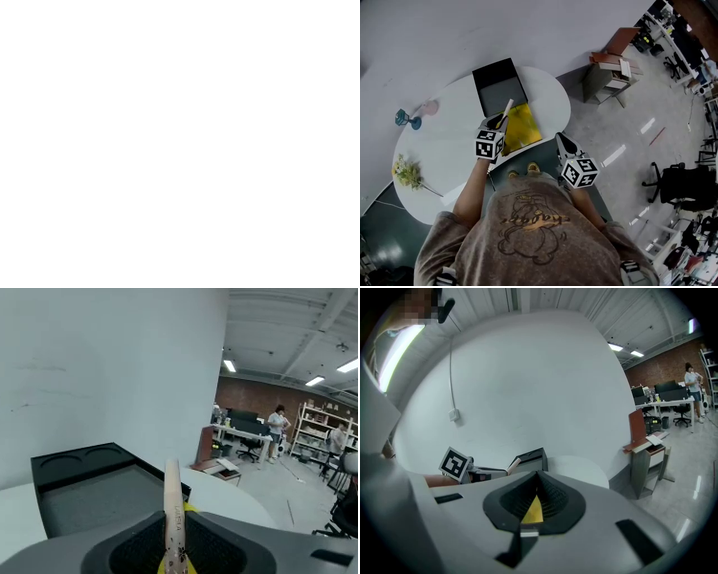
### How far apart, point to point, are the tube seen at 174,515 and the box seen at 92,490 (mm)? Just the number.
170

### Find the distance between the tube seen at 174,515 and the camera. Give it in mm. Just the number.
102

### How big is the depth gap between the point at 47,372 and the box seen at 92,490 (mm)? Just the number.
53

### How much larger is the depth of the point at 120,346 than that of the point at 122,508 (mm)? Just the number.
234

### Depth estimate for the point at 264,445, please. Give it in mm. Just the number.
3318

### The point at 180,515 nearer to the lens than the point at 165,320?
yes

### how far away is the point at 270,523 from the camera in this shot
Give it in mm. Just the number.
257

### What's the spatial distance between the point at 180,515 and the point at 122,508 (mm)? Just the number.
120

